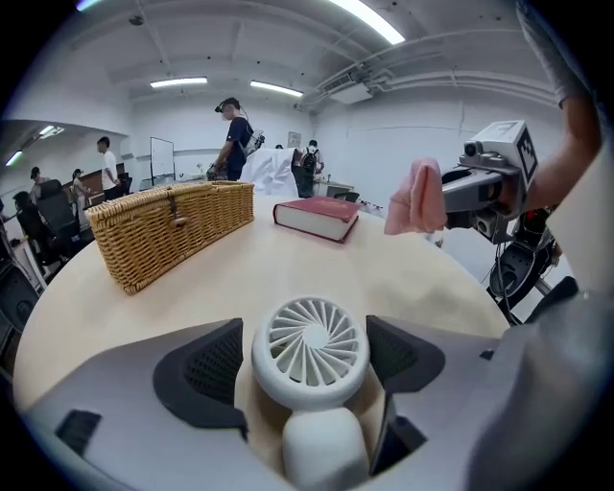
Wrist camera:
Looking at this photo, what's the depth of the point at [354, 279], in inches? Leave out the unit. 7.7
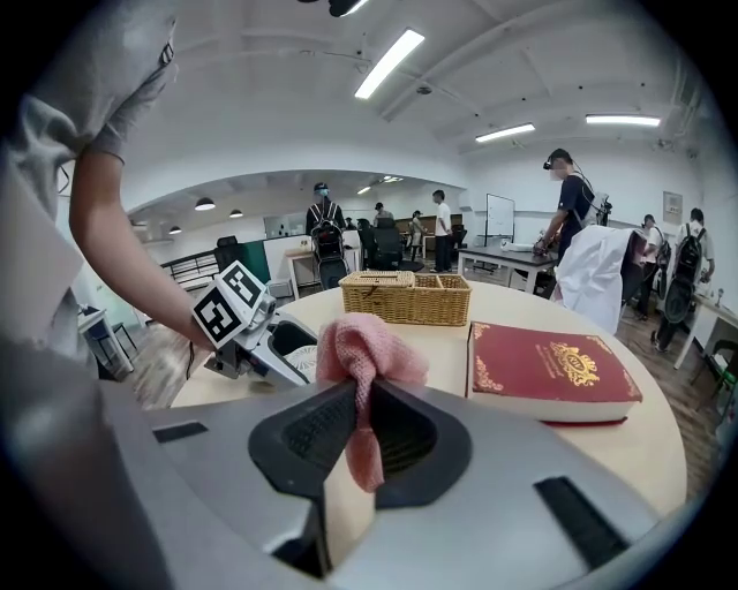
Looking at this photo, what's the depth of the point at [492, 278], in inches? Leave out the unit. 123.5
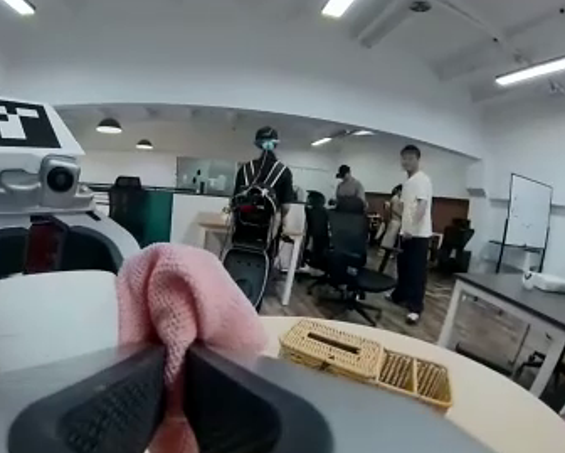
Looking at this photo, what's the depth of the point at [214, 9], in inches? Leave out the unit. 108.8
